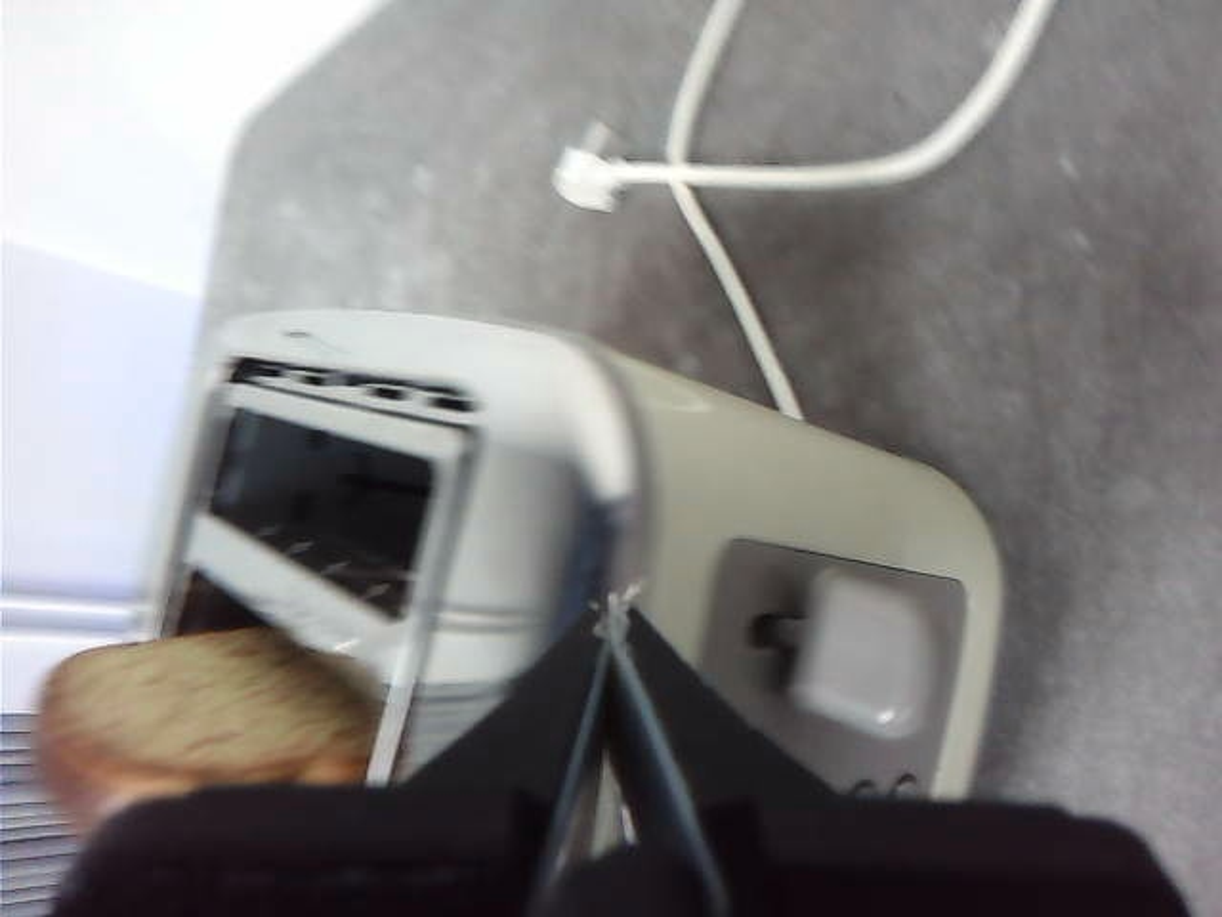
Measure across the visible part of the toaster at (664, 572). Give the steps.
Real size ≈ 26.6 cm
Edge pixels: (160, 527), (998, 603)
Apparent size = √((998 - 160)² + (603 - 527)²) = 841 px
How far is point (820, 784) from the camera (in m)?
0.08
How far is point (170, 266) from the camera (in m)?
1.04
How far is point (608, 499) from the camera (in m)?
0.15
